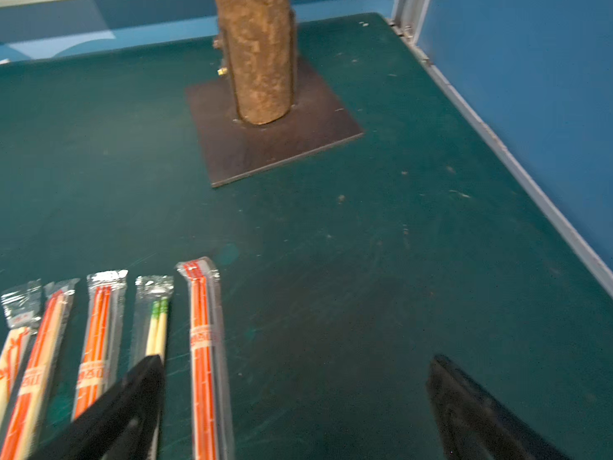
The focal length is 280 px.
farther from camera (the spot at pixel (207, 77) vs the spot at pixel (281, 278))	The spot at pixel (207, 77)
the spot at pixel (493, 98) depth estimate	31 cm
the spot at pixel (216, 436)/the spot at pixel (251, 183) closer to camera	The spot at pixel (216, 436)
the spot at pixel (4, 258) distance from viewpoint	19 cm
